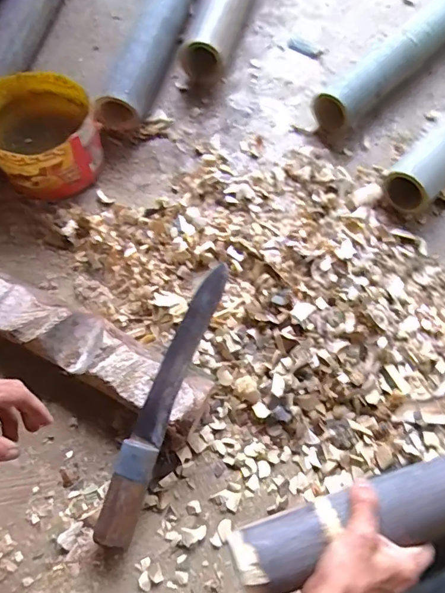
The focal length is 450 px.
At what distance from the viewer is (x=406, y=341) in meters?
0.583

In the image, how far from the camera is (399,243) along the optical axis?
2.119 feet

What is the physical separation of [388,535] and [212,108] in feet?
2.139

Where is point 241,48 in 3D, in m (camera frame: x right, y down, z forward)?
(0.032, -0.417, 0.770)

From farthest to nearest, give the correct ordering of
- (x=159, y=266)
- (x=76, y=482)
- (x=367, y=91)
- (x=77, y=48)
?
(x=77, y=48)
(x=367, y=91)
(x=159, y=266)
(x=76, y=482)

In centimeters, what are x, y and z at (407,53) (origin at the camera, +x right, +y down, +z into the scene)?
(29.0, -38.0, 69.8)

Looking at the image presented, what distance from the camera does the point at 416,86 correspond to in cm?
74.4

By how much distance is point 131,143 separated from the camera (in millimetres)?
740

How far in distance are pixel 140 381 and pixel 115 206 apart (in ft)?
0.916

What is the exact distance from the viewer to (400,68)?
71.0 centimetres

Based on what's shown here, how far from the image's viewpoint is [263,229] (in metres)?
0.643

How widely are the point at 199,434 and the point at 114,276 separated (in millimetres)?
240

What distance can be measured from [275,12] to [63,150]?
482 millimetres

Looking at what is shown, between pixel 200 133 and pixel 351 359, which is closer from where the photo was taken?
pixel 351 359

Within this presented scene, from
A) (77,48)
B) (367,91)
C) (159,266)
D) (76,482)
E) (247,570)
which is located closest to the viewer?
(247,570)

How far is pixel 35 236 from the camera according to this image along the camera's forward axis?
2.162ft

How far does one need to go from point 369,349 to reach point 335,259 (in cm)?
12.6

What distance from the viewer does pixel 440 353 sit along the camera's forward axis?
1.903 feet

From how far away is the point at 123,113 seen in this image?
2.341 ft

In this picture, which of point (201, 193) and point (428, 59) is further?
point (428, 59)

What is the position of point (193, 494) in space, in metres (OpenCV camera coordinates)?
(-0.033, 0.229, 0.525)

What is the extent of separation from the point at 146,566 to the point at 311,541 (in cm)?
22.3

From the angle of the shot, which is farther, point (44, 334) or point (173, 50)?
point (173, 50)
